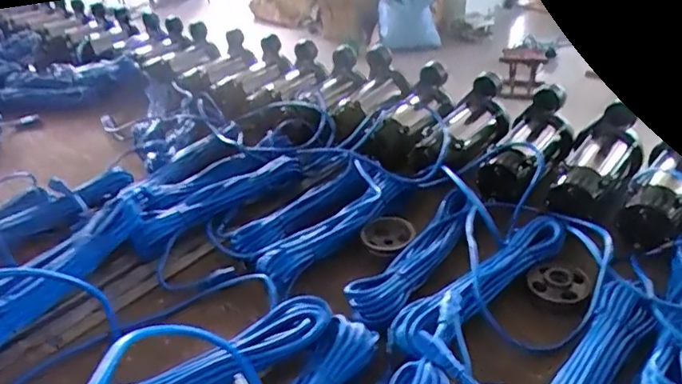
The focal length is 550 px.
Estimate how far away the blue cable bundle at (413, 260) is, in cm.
87.4
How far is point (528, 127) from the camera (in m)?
0.991
